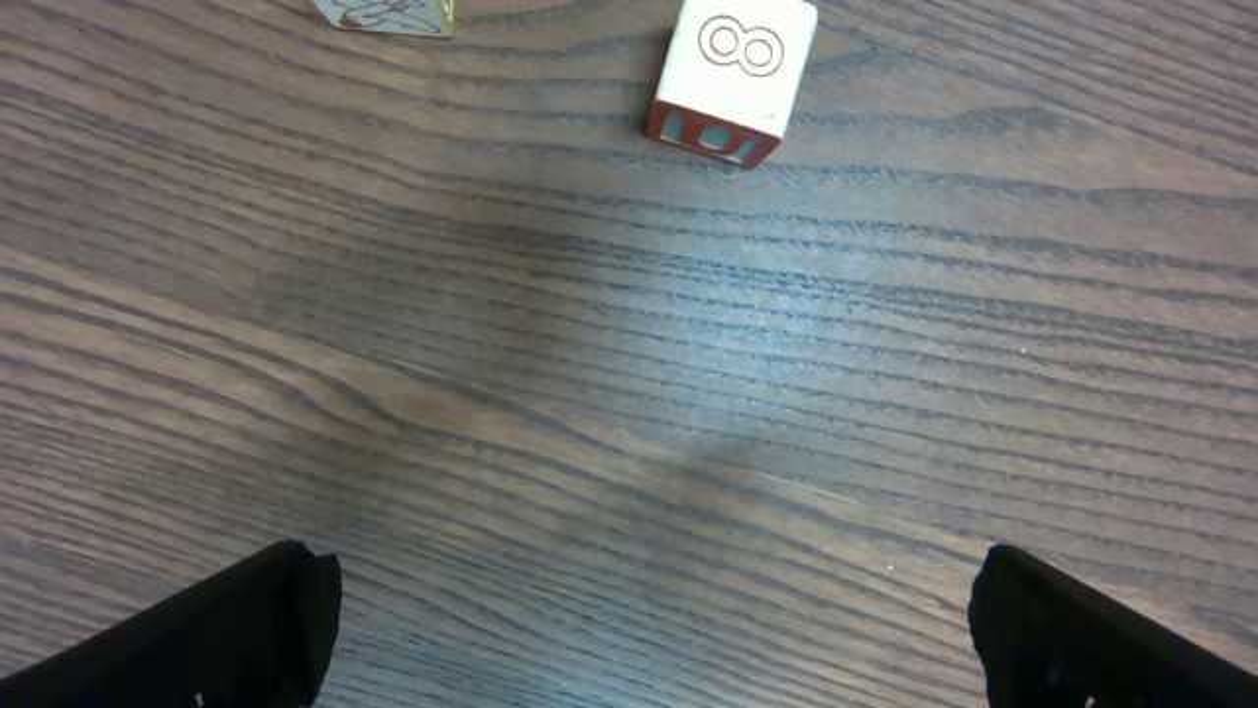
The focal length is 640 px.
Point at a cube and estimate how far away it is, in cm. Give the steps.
Pixel: (740, 46)
Opposite edges: (669, 53), (796, 91)
Span in pixels = √((796 − 669)² + (91 − 53)²) = 133 px
True span ≈ 2.9 cm
Depth = focal length × true span ÷ span in pixels = 640 × 2.9 ÷ 133 = 14.0 cm
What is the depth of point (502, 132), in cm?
16.9
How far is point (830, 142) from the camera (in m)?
0.174
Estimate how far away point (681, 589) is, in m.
0.175
